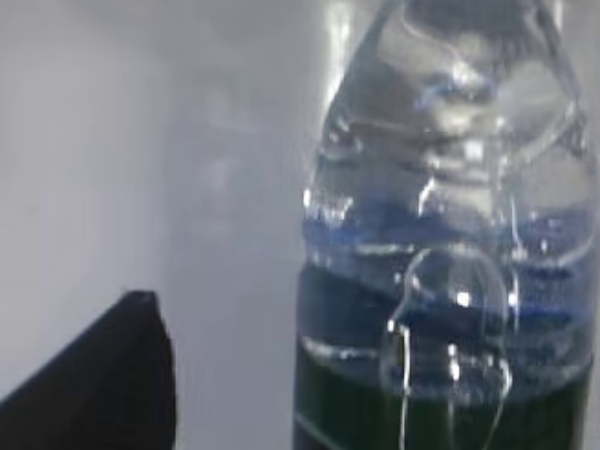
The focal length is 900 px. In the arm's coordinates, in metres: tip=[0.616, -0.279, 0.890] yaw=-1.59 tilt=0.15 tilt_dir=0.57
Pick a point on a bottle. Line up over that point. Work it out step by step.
Bottle: pixel (449, 293)
Where the gripper would land: (399, 192)
Error right in the picture ≈ 0.009 m
Error up in the picture ≈ -0.017 m
Picture right, in the arm's axes = (cos(yaw), sin(yaw)) = (cos(-1.59), sin(-1.59)) = (-0.019, -1.000)
Picture up, in the arm's axes = (-sin(yaw), cos(yaw)) = (1.000, -0.019)
Move = error right · picture right + error up · picture up = 0.009 · (-0.019, -1.000) + (-0.017) · (1.000, -0.019) = (-0.017, -0.009) m
Target = tip + move = (0.616, -0.279) + (-0.017, -0.009) = (0.599, -0.288) m
Length of the move = √((-0.017)² + (-0.009)²) = 0.019 m
Lined up already (within 0.02 m)? 0.019 < 0.02, so yes
